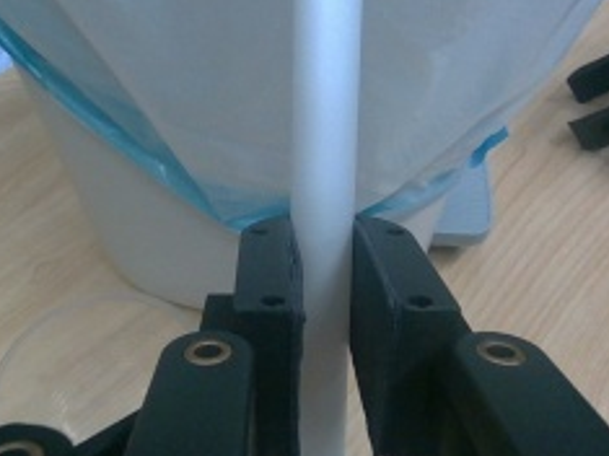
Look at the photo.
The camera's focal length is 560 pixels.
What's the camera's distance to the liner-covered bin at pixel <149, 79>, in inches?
~5.9 inches
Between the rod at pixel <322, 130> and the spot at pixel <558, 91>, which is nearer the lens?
the rod at pixel <322, 130>
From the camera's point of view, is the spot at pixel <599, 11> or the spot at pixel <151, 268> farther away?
the spot at pixel <599, 11>
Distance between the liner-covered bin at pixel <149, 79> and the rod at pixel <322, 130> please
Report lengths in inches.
~2.8 inches
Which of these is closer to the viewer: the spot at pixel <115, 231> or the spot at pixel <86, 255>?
the spot at pixel <115, 231>
